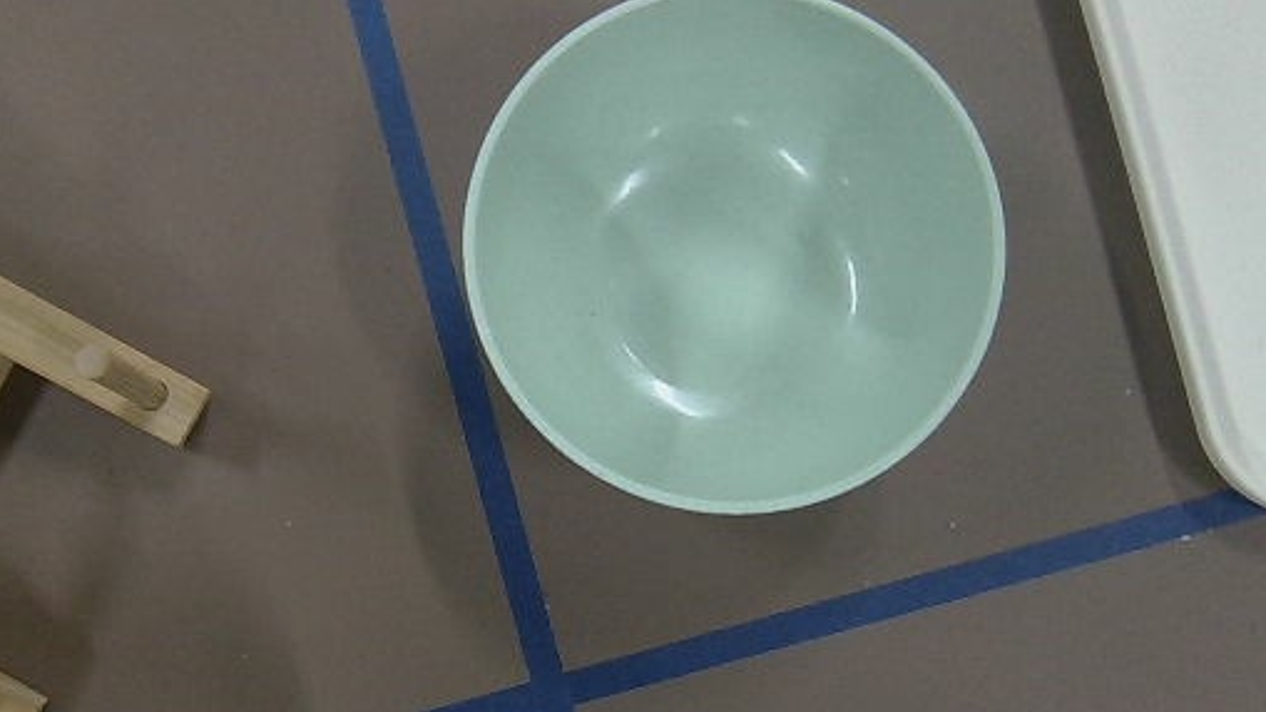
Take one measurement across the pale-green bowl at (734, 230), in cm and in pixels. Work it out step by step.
Actual span ≈ 13.3 cm
Edge pixels: (463, 247), (1003, 247)
Span in pixels = 1003 - 463 = 540 px
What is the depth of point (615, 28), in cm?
29.2
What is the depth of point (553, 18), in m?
0.347
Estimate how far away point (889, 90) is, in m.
0.295
